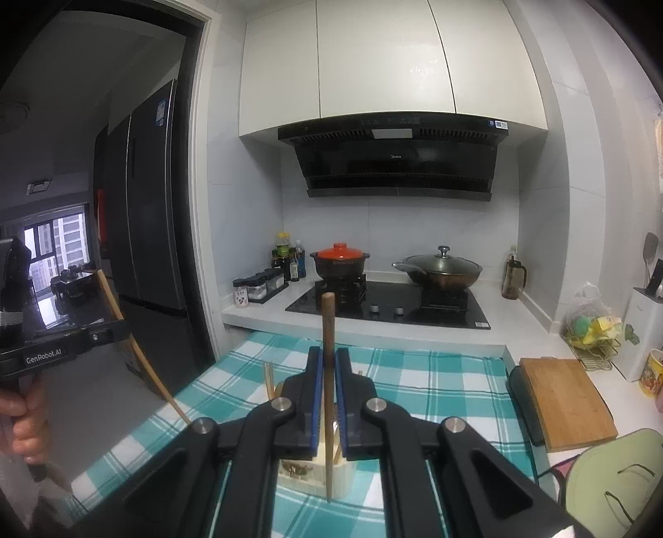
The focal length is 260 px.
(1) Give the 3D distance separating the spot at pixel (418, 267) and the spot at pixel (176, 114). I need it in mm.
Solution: ~1062 millimetres
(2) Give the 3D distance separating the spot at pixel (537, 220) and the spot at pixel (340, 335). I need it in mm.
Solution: ~935 millimetres
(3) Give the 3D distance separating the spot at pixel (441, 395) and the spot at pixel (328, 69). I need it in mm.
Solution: ~1161 millimetres
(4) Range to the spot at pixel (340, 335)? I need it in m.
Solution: ~0.80 metres
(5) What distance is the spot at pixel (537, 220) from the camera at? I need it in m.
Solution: ~0.76 metres
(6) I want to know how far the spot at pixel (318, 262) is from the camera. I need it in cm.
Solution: ~104 centimetres
